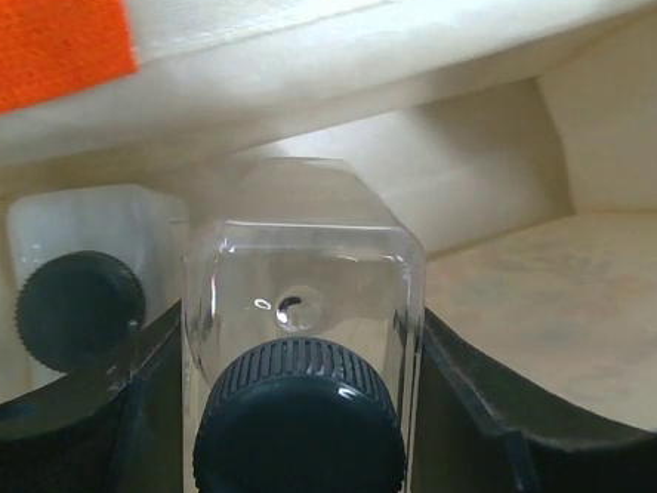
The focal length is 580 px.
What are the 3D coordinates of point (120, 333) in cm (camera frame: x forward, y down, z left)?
(16.7, 2.6, 6.1)

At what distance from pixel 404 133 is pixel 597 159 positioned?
4.31 inches

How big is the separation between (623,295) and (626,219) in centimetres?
8.8

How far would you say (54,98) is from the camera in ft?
0.38

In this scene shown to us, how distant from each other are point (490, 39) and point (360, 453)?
11.6 centimetres

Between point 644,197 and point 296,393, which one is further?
point 644,197

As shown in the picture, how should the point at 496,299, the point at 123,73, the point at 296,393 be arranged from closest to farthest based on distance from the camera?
the point at 296,393, the point at 123,73, the point at 496,299

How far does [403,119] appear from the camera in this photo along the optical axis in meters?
0.35

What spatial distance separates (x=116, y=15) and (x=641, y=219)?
27.7cm

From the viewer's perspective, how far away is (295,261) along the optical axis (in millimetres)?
109

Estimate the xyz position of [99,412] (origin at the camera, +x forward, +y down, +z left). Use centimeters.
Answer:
(7.4, 2.1, 3.0)

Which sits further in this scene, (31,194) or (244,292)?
(31,194)

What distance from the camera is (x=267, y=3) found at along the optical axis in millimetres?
120

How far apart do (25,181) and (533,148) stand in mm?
296

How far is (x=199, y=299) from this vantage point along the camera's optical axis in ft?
0.37

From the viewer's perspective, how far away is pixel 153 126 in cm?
14.3

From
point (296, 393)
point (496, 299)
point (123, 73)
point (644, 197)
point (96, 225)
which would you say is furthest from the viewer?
point (644, 197)

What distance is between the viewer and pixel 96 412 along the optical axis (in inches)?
2.91

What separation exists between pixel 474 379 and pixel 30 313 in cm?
13.1

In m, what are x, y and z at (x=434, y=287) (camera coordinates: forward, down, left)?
(0.311, 0.022, -0.056)

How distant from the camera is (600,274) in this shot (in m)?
0.26

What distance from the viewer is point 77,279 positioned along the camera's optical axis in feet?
0.54

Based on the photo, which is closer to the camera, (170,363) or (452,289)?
(170,363)
